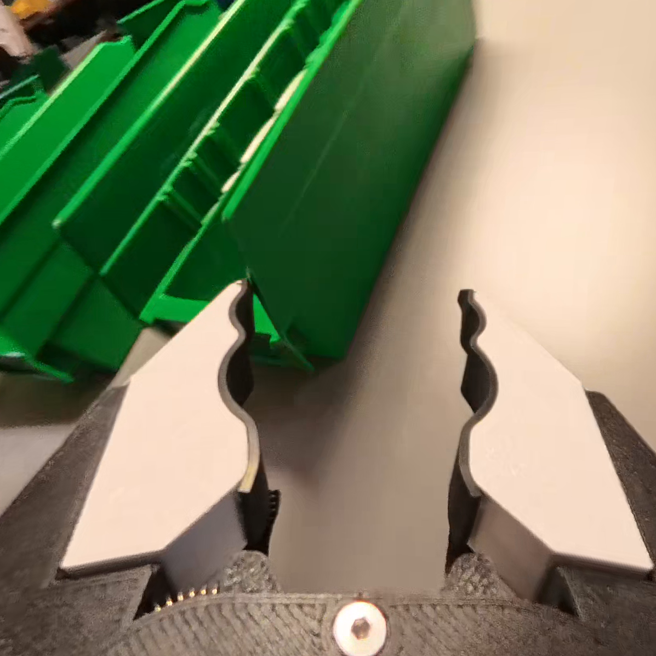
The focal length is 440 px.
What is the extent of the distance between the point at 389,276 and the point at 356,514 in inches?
4.57

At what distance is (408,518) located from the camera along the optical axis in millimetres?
160

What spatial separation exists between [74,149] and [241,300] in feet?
0.677

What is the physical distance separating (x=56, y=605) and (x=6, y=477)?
0.971 ft

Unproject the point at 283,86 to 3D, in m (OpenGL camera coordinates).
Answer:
(-0.025, 0.143, -0.262)

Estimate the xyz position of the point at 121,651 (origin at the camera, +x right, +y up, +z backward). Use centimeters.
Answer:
(-2.2, -3.5, -5.0)

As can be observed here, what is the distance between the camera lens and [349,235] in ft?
0.638

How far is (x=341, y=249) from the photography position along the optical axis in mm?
191

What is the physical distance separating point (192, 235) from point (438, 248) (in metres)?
0.123

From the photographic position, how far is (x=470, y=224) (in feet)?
0.716

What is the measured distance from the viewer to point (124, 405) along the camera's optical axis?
0.291 ft

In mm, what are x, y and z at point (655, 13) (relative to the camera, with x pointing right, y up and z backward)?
(184, 176, -231)

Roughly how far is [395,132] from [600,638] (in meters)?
0.213

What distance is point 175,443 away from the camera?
8.0 cm

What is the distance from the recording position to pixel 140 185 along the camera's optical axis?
0.215m

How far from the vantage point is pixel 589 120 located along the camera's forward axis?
0.216 meters

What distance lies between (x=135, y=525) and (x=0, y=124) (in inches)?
18.80

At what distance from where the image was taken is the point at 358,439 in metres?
0.187
